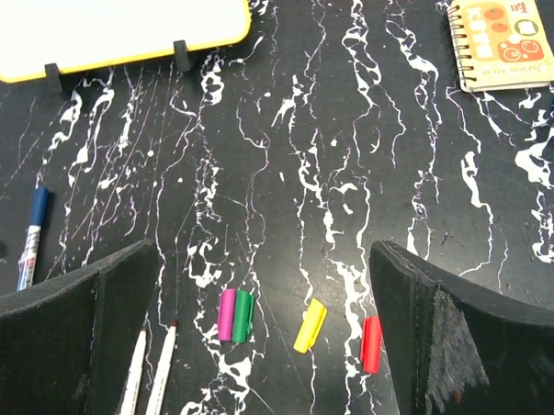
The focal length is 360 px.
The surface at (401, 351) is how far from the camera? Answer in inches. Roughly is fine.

4 inches

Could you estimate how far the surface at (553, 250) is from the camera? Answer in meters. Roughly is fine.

0.28 meters

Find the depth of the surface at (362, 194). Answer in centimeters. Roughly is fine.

32 centimeters

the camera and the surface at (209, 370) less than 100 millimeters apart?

no

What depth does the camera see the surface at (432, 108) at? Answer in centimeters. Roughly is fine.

34 centimeters

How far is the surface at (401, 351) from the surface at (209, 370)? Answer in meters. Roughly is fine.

0.23 meters

